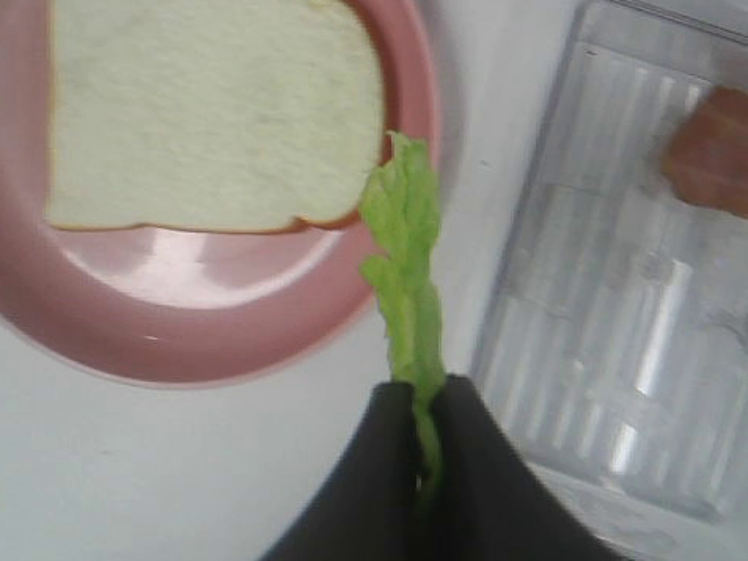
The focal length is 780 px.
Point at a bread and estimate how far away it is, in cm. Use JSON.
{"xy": [217, 95], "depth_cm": 30.2}
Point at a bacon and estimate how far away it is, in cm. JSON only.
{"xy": [745, 157], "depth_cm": 31.6}
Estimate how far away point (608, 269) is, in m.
0.328
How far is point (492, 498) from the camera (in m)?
0.084
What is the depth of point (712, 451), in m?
0.332
